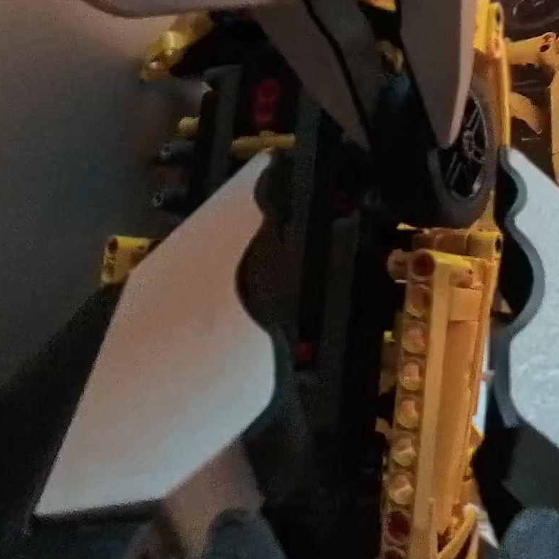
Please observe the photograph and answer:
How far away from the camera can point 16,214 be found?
0.593ft

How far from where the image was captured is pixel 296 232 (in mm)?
155

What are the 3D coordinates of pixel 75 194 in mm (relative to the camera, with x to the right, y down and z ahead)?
(-60, -29, 194)

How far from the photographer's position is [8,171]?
0.582ft

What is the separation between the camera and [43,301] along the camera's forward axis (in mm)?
191

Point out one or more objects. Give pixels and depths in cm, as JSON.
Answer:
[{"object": "small black wheel", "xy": [458, 161], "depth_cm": 13.4}]

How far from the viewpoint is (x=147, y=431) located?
0.077m

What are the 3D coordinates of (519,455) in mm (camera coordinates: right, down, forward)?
(30, 21, 68)

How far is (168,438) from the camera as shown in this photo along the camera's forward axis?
76mm

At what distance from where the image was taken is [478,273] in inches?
5.51

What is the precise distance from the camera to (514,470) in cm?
7.1
